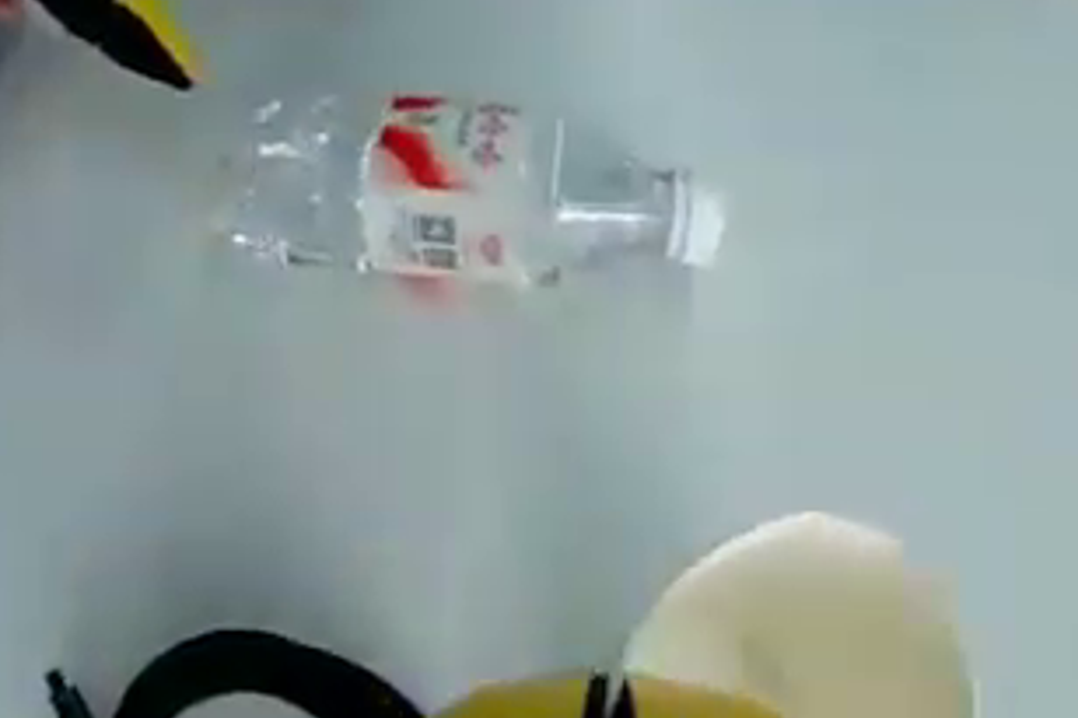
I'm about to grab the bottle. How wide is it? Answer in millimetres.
57 mm
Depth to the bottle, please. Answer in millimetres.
213 mm
